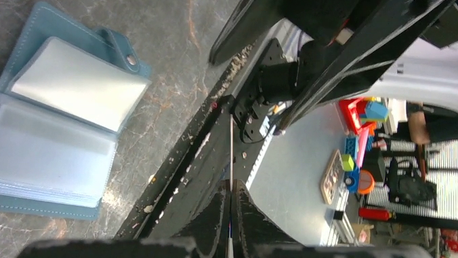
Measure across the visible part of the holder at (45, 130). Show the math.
Actual size ≈ 15.4 cm
Edge pixels: (21, 212), (93, 31)
Apparent size = √((93 - 21)² + (212 - 31)²) = 195 px
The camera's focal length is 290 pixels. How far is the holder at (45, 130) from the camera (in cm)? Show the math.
Depth = focal length × actual size / apparent size = 290 × 15.4 / 195 = 22.9 cm
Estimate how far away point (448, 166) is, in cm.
356.0
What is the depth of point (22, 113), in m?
0.217
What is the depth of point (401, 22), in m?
0.135
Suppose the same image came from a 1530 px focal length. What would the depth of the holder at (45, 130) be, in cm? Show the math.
Depth = focal length × actual size / apparent size = 1530 × 15.4 / 195 = 120.8 cm
